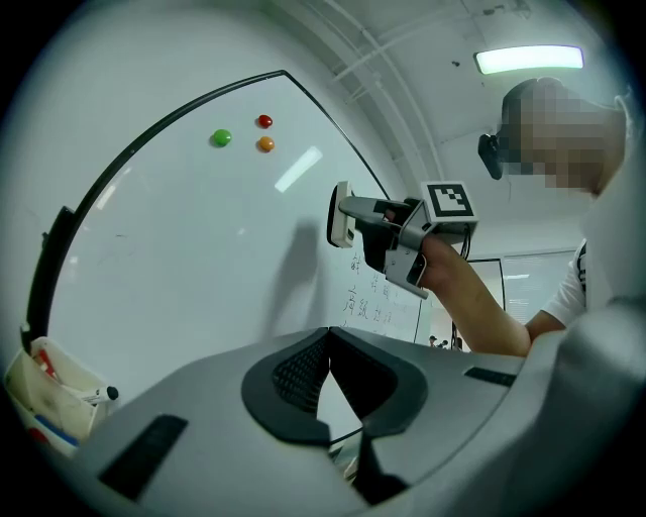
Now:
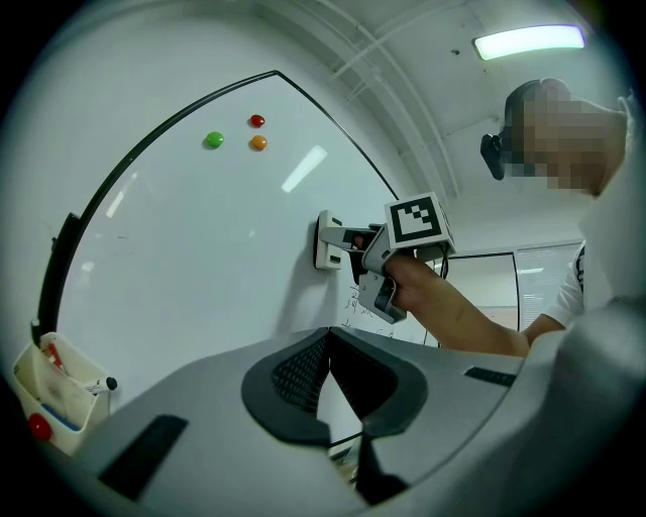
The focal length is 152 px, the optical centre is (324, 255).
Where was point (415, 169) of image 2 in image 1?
[407, 174]
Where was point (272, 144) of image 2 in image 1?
[278, 146]
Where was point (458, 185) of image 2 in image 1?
hidden
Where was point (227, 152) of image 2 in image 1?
[233, 152]
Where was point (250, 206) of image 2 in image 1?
[256, 208]
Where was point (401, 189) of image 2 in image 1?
[394, 193]
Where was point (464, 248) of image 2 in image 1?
hidden
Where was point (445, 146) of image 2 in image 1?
[438, 154]
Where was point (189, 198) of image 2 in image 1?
[193, 197]
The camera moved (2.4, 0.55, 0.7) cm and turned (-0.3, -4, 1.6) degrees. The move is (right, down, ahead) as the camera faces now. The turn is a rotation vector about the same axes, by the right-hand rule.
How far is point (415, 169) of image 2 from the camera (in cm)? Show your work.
Same point in image 1: (407, 174)
Lens distortion: too large to triangulate
Estimated depth ≈ 193.4 cm
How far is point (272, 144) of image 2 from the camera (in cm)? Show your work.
Same point in image 1: (278, 146)
Lens distortion: too large to triangulate
Estimated depth ≈ 25.5 cm
